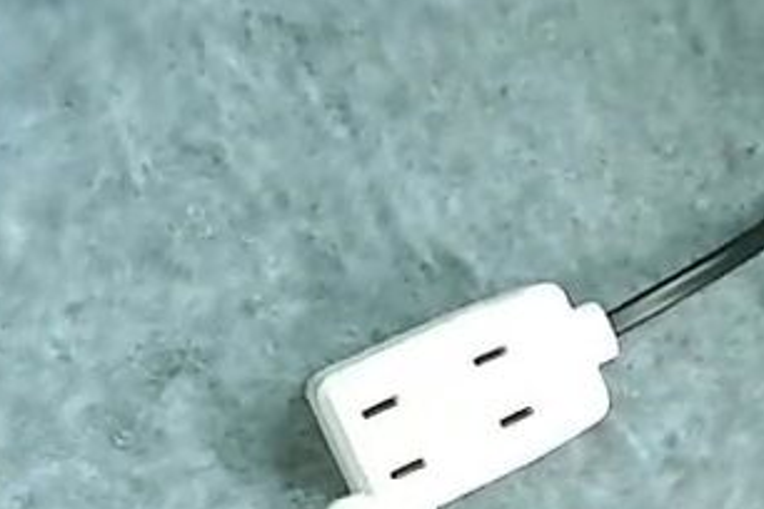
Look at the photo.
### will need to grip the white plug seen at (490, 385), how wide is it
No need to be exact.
3 centimetres.

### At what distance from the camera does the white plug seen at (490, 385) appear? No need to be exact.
20 centimetres.

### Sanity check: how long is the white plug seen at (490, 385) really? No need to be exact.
6 centimetres.

